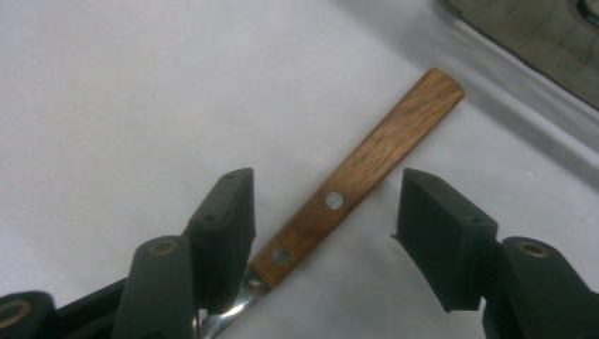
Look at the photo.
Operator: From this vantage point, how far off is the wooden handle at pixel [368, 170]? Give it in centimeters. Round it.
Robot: The wooden handle at pixel [368, 170] appears at a camera distance of 11 centimeters.
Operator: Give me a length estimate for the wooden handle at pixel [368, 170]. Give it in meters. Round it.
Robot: Based on the photo, the length of the wooden handle at pixel [368, 170] is estimated at 0.10 meters.
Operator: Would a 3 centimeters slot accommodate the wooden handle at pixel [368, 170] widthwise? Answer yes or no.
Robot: Yes
